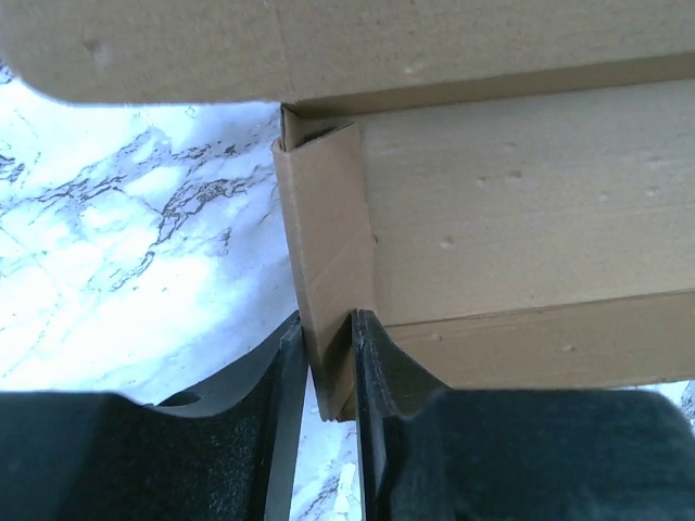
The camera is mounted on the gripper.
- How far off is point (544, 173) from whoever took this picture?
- 180 millimeters.
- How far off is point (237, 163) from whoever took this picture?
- 177 millimeters.
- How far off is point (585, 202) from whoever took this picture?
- 183 millimeters.
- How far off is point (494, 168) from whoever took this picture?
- 178 millimeters.
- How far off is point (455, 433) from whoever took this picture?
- 32 millimeters.
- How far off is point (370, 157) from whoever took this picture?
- 176 millimeters.
